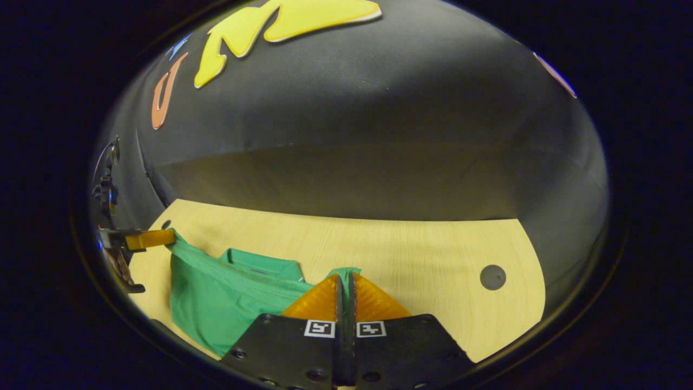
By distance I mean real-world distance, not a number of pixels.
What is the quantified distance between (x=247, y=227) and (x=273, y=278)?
0.159m

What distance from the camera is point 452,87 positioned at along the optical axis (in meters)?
0.111

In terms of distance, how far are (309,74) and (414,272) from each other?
312mm

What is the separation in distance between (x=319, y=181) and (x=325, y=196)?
0.038 metres

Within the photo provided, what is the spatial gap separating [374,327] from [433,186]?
0.700ft

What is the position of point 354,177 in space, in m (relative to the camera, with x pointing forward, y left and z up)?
(0.234, -0.010, 0.034)

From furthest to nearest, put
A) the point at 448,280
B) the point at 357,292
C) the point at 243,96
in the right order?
the point at 448,280
the point at 243,96
the point at 357,292

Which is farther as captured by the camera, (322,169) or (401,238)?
(401,238)

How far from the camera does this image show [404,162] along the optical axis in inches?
7.82

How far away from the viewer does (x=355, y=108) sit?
155 mm

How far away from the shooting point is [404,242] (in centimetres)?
26.3

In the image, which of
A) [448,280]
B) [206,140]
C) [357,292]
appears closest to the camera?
[357,292]

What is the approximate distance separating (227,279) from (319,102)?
31.0 cm

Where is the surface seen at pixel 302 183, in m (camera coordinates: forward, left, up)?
(0.260, 0.069, 0.029)

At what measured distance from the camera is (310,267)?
0.239 meters

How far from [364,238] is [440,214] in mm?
140

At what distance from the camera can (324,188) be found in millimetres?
261

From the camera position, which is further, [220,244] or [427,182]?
[220,244]

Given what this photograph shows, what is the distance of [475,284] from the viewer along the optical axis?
0.173 m

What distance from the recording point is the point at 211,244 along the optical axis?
0.278 meters

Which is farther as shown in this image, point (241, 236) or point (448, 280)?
point (241, 236)

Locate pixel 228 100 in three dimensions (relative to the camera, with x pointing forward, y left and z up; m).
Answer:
(0.166, 0.173, 0.165)

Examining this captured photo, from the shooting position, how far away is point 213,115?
0.186 metres
